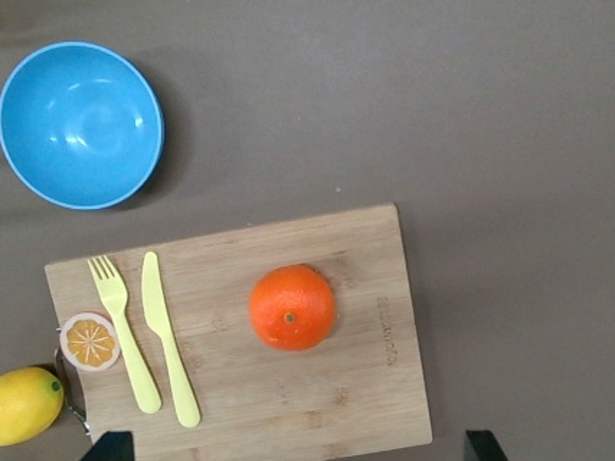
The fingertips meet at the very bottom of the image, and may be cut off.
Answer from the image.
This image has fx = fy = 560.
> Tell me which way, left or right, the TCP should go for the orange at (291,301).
Should be left.
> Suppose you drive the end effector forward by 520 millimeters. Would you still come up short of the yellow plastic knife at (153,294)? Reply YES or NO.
NO.
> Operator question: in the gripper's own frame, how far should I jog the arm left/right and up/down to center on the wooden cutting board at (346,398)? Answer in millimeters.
To line the gripper up with the wooden cutting board at (346,398) in its own frame, it should move 20 millimeters to the right and 132 millimeters down.
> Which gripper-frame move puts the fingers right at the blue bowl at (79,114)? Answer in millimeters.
219 millimeters to the left, 138 millimeters up and 344 millimeters forward to reach the blue bowl at (79,114).
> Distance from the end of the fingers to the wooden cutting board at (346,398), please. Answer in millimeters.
Around 391 millimeters, I'd say.
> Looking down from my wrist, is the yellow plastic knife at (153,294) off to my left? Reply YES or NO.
YES.
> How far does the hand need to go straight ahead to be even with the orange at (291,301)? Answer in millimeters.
The orange at (291,301) is 306 millimeters ahead.
